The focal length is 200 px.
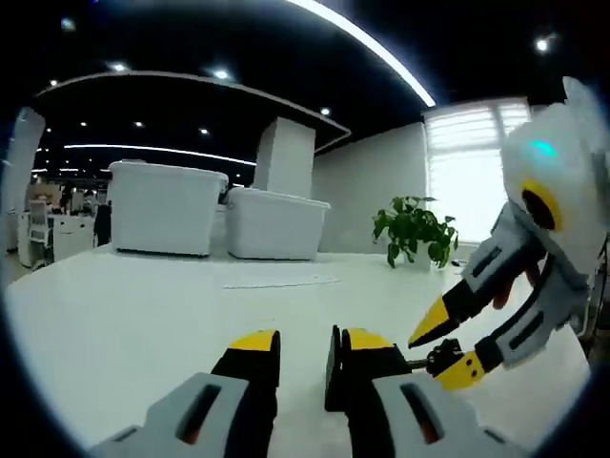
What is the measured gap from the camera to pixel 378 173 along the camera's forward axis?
9.679 ft

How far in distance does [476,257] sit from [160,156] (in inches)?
231.54

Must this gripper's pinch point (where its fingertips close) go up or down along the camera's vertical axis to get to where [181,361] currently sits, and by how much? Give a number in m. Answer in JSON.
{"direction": "down", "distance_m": 0.063}

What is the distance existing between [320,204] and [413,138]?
2.50 metres

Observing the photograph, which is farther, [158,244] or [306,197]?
[306,197]

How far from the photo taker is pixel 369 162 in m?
3.13

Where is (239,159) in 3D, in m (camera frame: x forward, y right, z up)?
(4.576, -1.786, 1.793)

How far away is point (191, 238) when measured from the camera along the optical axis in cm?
55.7

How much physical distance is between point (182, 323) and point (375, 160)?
333.4 centimetres

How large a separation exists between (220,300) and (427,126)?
3.14m

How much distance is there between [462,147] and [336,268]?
2.45 metres

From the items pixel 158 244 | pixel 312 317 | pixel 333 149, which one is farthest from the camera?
pixel 333 149

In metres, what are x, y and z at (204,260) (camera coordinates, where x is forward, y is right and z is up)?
(0.562, -0.334, -0.091)

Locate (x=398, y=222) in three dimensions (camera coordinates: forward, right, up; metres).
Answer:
(0.801, 0.372, 0.039)

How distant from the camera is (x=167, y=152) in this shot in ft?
12.54

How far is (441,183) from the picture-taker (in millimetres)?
2127

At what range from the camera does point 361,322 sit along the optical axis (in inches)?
10.26

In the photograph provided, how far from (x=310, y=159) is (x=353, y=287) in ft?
9.99

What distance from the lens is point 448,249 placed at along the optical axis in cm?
74.8

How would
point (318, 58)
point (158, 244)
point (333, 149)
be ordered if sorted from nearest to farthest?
1. point (158, 244)
2. point (318, 58)
3. point (333, 149)

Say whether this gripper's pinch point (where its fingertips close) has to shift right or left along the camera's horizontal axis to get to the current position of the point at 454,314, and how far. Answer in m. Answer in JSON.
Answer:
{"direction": "right", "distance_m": 0.102}

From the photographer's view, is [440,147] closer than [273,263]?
No

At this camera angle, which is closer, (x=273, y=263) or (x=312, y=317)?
(x=312, y=317)

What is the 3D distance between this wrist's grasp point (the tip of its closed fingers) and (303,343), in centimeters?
10.4

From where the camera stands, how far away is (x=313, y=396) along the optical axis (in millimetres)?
114

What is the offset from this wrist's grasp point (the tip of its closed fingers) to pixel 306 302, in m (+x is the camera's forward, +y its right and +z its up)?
(0.209, -0.006, -0.072)

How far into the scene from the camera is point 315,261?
796 millimetres
